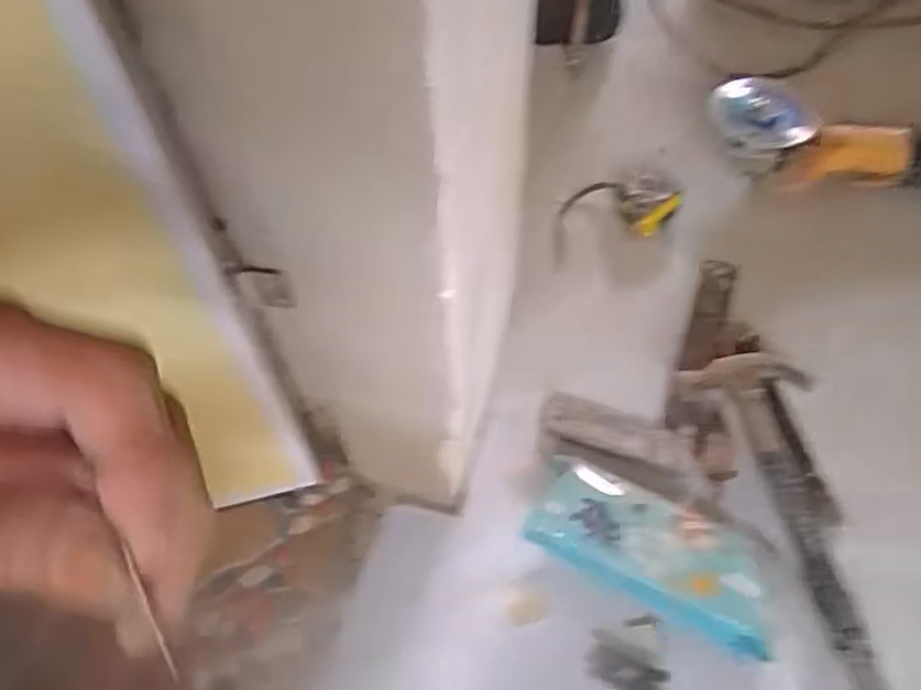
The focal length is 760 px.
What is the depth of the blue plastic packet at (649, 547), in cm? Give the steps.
Edges: (526, 517), (773, 637)
Physical size ≈ 20.5 cm
Size in the image = sqrt((773 - 526)^2 + (637 - 517)^2) = 275 px
Distance from the camera = focal length * physical size / size in the image = 760 * 20.5 / 275 = 56.7 cm
